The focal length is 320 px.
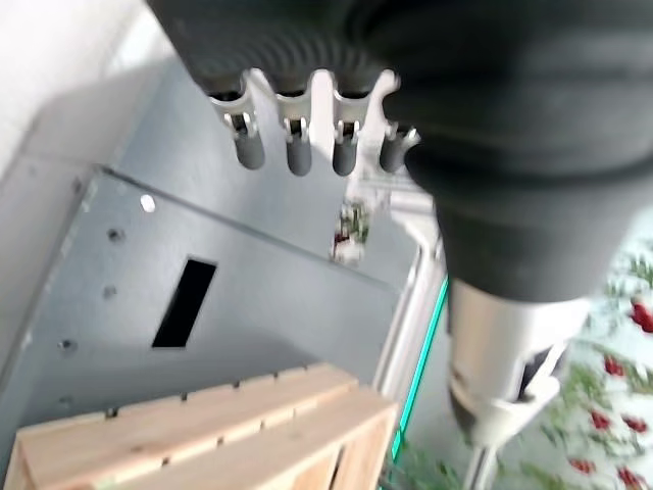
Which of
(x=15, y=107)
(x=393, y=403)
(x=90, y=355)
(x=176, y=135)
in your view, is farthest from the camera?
(x=15, y=107)

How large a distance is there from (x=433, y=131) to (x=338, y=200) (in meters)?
0.483

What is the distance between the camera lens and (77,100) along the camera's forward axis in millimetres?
407

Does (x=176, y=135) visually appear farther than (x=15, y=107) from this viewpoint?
No

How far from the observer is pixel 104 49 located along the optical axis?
2.019 feet

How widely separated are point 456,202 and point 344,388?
1.583 feet

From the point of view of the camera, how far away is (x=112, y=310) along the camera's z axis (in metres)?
0.292

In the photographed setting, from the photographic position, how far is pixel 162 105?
0.302 metres

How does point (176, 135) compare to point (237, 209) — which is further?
point (237, 209)

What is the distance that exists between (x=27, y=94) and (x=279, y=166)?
49.1cm

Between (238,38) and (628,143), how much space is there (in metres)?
0.075

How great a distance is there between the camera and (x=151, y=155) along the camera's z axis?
29.9 cm

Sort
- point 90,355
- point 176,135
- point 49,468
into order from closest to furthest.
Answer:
point 49,468 → point 90,355 → point 176,135

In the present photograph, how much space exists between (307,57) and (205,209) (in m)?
0.304

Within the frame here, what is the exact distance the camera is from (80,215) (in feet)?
0.868

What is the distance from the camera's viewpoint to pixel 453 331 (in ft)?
0.274

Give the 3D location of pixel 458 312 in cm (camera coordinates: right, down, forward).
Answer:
(3.1, 1.2, 7.9)

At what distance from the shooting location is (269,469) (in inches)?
11.27

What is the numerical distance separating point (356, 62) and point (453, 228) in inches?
1.77

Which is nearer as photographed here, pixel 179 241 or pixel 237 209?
pixel 179 241

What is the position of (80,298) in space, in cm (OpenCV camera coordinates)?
(-21.5, 3.0, 27.1)

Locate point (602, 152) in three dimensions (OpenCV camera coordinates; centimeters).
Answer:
(4.1, -1.7, 4.8)

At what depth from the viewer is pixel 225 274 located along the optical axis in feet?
1.243
